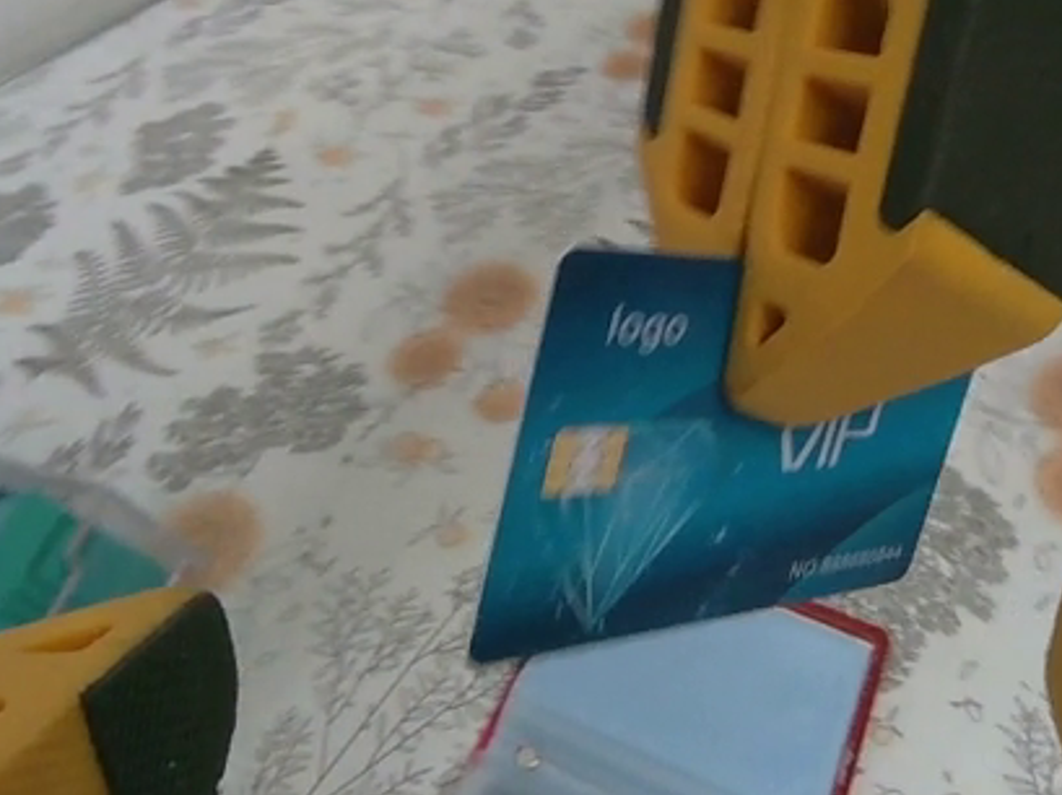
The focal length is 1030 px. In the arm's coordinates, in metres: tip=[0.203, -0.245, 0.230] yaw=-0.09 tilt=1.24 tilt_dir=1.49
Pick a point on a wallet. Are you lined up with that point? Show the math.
Wallet: pixel (684, 749)
Going straight down, the gripper lands: below the image
Gap right in the image ≈ 0.003 m
Gap up in the image ≈ 0.070 m
Image right, in the arm's axes = (cos(yaw), sin(yaw)) = (cos(-0.09), sin(-0.09)) = (0.996, -0.090)
Image up, in the arm's axes = (-sin(yaw), cos(yaw)) = (0.090, 0.996)
Move = gap right × image right + gap up × image up = 0.003 × (0.996, -0.090) + 0.070 × (0.090, 0.996) = (0.009, 0.069) m
New position = tip + move = (0.203, -0.245) + (0.009, 0.069) = (0.212, -0.176) m
Length of the move = √(0.009² + 0.069²) = 0.070 m
Lined up (within 0.02 m)? 0.070 ≥ 0.02, so no
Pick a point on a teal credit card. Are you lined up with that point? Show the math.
Teal credit card: pixel (660, 507)
Going straight down, the gripper lands: below the image
Gap right in the image ≈ 0.002 m
Gap up in the image ≈ 0.029 m
Image right, in the arm's axes = (cos(yaw), sin(yaw)) = (cos(-0.09), sin(-0.09)) = (0.996, -0.090)
Image up, in the arm's axes = (-sin(yaw), cos(yaw)) = (0.090, 0.996)
Move = gap right × image right + gap up × image up = 0.002 × (0.996, -0.090) + 0.029 × (0.090, 0.996) = (0.005, 0.029) m
New position = tip + move = (0.203, -0.245) + (0.005, 0.029) = (0.208, -0.216) m
Length of the move = √(0.005² + 0.029²) = 0.029 m
Lined up (within 0.02 m)? 0.029 ≥ 0.02, so no
